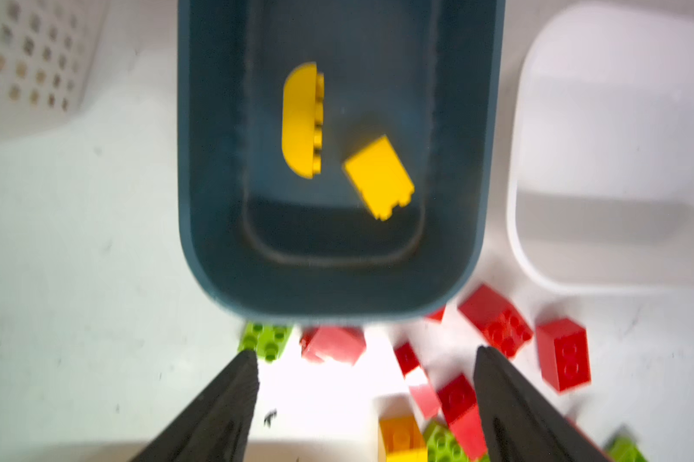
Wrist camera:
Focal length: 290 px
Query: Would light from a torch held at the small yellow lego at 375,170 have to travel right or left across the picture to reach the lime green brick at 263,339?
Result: left
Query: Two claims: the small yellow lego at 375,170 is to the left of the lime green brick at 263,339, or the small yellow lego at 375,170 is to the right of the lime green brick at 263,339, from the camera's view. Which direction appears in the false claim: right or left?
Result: left
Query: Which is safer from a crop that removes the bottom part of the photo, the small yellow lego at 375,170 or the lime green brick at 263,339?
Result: the small yellow lego
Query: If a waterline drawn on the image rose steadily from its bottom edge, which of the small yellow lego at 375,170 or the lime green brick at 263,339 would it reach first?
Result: the lime green brick
